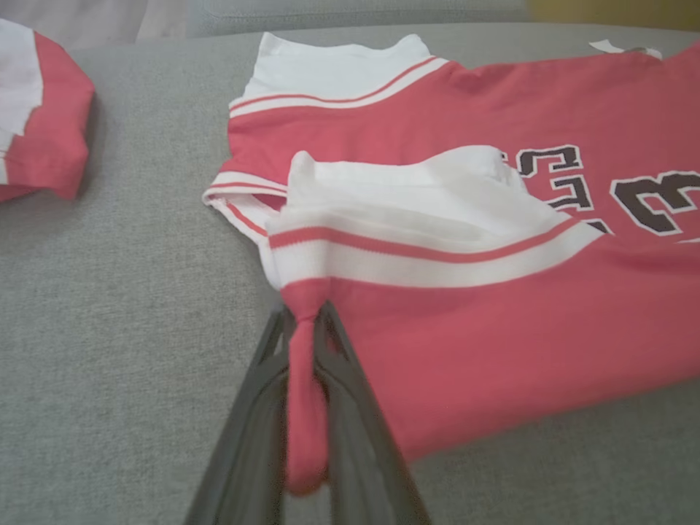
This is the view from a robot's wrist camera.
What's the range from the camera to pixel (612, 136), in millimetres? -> Pixel (612, 136) sits 247 mm from the camera.
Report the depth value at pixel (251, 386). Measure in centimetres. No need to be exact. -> In this image, the depth of pixel (251, 386) is roughly 7 cm.
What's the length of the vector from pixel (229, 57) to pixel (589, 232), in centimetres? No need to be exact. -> Straight-line distance, pixel (229, 57) to pixel (589, 232): 29 cm.
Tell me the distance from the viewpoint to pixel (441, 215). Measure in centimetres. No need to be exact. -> The distance between the lens and pixel (441, 215) is 18 cm.
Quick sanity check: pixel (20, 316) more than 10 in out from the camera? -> no
